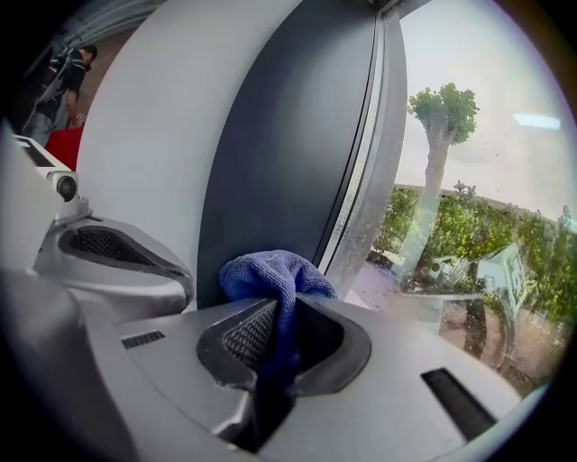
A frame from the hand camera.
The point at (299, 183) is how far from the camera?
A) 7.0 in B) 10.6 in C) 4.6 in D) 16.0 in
C) 4.6 in
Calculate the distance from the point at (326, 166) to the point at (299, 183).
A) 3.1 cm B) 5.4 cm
A) 3.1 cm
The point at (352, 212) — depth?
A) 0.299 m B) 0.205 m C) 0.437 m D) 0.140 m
D) 0.140 m
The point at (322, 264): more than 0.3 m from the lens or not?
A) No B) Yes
A) No
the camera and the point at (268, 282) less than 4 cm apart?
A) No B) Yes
A) No
